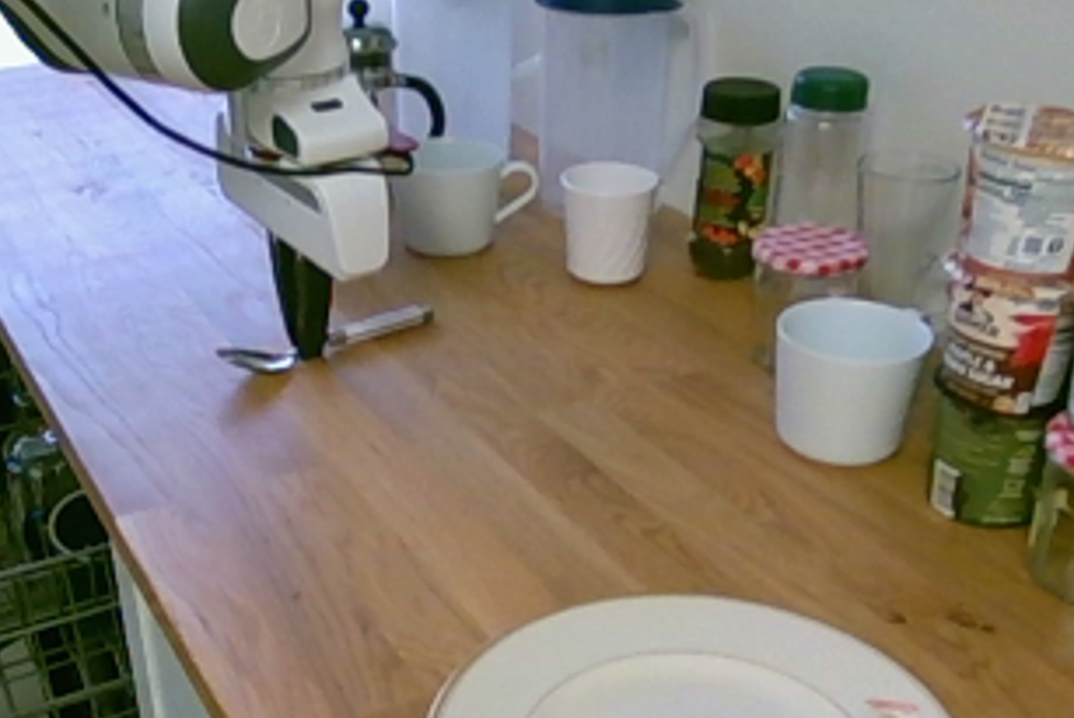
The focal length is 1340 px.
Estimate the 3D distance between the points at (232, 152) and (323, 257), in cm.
14.9
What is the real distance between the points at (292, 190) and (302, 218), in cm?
2.4
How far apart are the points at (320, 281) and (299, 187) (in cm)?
7.7
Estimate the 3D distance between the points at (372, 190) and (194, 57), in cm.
15.0
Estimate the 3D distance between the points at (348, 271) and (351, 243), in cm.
1.9
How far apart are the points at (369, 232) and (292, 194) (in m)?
0.076
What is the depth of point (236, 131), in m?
0.911
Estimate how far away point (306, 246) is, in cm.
93.4
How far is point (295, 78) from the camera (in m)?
0.876
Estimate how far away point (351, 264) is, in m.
0.899
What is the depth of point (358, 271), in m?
0.905
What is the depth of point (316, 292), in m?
0.978
